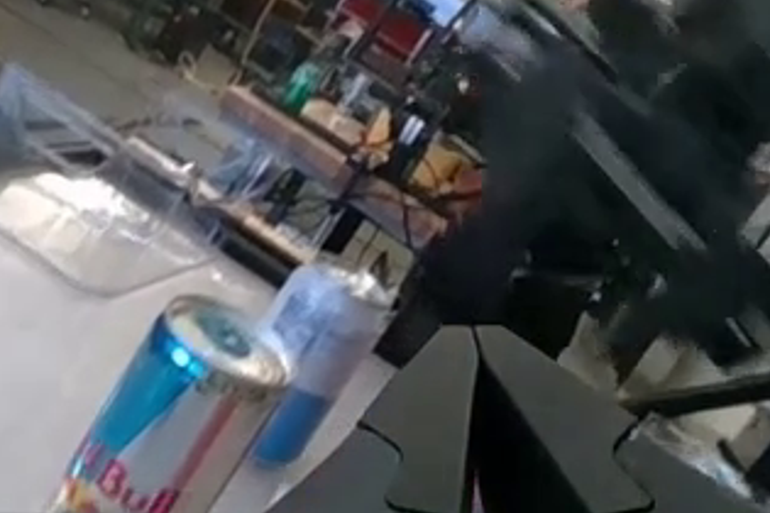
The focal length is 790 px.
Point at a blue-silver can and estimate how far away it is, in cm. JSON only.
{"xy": [204, 379], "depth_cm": 26.0}
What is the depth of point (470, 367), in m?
0.089
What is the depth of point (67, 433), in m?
0.382
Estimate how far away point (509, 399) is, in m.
0.083
